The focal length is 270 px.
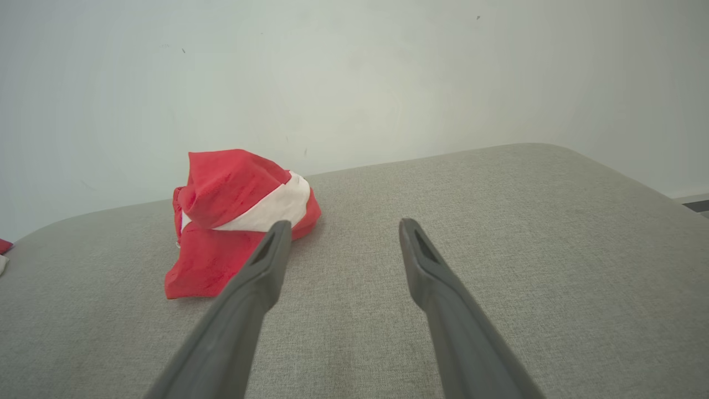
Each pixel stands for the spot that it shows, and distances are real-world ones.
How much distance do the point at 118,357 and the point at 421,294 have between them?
0.271 m

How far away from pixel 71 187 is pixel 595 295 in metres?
1.069

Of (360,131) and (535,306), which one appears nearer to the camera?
(535,306)

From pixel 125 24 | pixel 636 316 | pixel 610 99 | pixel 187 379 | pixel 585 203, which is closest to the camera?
pixel 187 379

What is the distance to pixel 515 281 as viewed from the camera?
0.214 m

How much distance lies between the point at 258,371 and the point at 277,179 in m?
0.161

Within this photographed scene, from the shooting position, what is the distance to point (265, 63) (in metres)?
0.546

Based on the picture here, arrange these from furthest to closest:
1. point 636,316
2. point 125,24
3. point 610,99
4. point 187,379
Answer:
point 610,99, point 125,24, point 636,316, point 187,379

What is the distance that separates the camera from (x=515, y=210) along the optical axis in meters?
0.288

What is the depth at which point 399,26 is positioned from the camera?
513mm

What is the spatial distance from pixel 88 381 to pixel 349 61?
602 millimetres

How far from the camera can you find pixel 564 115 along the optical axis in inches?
23.00

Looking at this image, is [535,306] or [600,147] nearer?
[535,306]

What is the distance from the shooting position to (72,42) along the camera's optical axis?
0.522 meters

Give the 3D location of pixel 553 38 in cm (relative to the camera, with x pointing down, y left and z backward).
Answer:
(-36.0, -38.7, -51.1)

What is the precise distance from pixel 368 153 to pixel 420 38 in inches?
9.76

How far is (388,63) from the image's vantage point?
0.545 m

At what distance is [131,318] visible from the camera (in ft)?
0.803

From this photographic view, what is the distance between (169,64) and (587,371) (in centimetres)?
77.8

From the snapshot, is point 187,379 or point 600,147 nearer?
point 187,379

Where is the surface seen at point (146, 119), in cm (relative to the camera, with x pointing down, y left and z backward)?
(-23.3, 47.9, -60.0)

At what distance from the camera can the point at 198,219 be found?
0.203 m

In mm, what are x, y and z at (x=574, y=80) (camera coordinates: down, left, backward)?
(-296, -456, -547)
